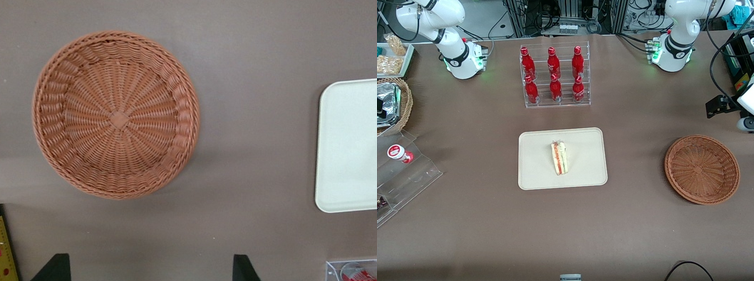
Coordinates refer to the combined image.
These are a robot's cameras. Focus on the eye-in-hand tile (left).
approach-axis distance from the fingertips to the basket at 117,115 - 384 mm.
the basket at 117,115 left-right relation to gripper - Left.
